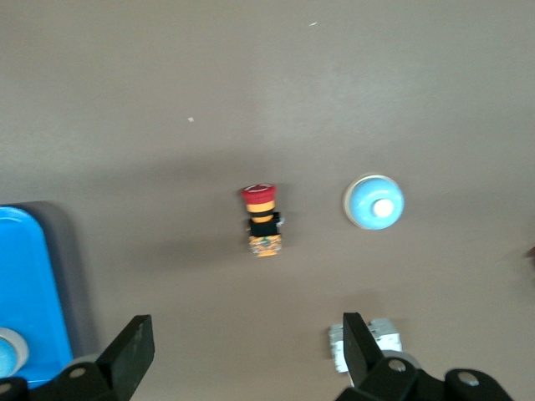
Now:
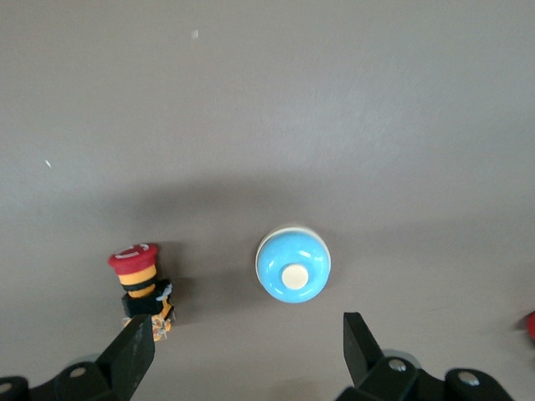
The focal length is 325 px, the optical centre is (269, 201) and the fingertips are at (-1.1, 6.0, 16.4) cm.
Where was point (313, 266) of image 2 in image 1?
[394, 201]
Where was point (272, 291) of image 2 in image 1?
[362, 220]
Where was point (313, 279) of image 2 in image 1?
[394, 210]
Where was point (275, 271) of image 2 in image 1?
[367, 205]
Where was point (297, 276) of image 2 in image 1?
[384, 207]
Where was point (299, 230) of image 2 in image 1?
[381, 177]
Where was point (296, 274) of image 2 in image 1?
[384, 206]
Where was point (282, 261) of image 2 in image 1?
[373, 197]
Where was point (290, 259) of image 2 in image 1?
[379, 196]
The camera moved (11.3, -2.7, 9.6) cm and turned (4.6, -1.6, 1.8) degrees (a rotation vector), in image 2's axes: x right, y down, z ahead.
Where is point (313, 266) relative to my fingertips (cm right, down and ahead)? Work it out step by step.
Same point in image 1: (394, 201)
Lens distortion: small
Without the rotation = (394, 201) rotated by (-4.6, 1.6, -1.8) degrees = (405, 223)
Shift in x = 405 - 313 = 92 px
Pixels from centre = 405 - 269 = 136 px
Depth = (focal length * move right - pixels from centre * move ahead) / shift = (325 * 11.3 - 136 * 9.6) / 92 = (3672.5 - 1305.6) / 92 = 2366.9 / 92 = 25.7 cm
Right of the camera = (x - centre x) * depth / focal length = (313 - 269) * 25.7 / 325 = 3.5 cm
Down from the camera = (y - centre y) * depth / focal length = (266 - 201) * 25.7 / 325 = 5.1 cm
From the fingertips = (right, down, depth) - fingertips = (3.5, 5.1, 25.7) - (-1.1, 6.0, 16.4) = (4.6, -0.9, 9.3) cm
Is that point where the fingertips would close? no
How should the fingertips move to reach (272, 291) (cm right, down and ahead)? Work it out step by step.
Same point in image 1: (362, 220)
Lens distortion: small
Without the rotation = (362, 220) rotated by (-4.6, 1.6, -1.8) degrees = (374, 243)
Shift in x = 374 - 272 = 102 px
Pixels from centre = 374 - 269 = 105 px
Depth = (focal length * move right - pixels from centre * move ahead) / shift = (325 * 11.3 - 105 * 9.6) / 102 = (3672.5 - 1008) / 102 = 2664.5 / 102 = 26.1 cm
Right of the camera = (x - centre x) * depth / focal length = (272 - 269) * 26.1 / 325 = 0.2 cm
Down from the camera = (y - centre y) * depth / focal length = (291 - 201) * 26.1 / 325 = 7.2 cm
From the fingertips = (right, down, depth) - fingertips = (0.2, 7.2, 26.1) - (-1.1, 6.0, 16.4) = (1.3, 1.2, 9.7) cm
Is that point where the fingertips would close? no
